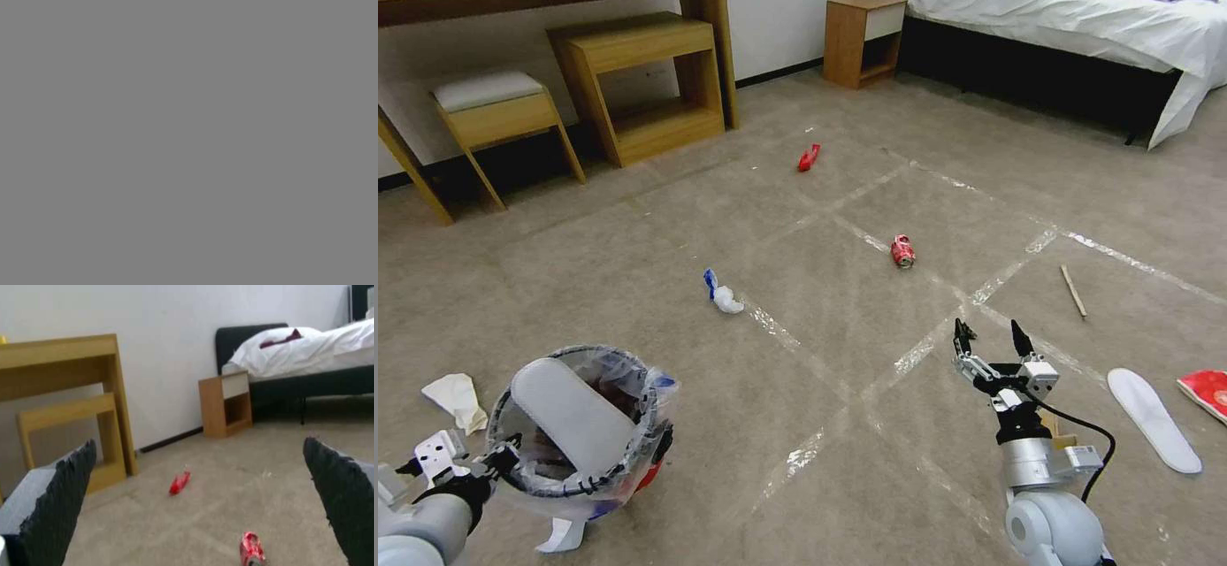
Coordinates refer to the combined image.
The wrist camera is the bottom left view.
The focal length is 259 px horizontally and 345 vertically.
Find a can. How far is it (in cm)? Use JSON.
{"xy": [251, 554], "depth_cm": 78.6}
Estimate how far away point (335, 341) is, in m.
1.989
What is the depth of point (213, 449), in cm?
217.8
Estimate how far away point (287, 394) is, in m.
2.379
